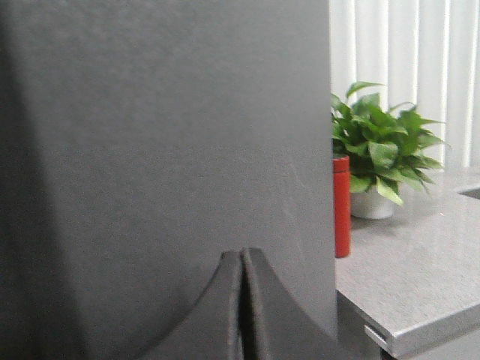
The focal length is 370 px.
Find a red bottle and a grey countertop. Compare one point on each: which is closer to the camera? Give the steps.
Red bottle: at (341, 206), depth ≈ 82.9 cm
Grey countertop: at (420, 278), depth ≈ 74.5 cm
Compare the depths: 74.5 < 82.9
Closer to the camera: grey countertop
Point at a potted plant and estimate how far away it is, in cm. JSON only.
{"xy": [382, 146], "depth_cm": 92.7}
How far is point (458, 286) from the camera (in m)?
0.71
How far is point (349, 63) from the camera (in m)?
1.26
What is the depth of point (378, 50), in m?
1.30
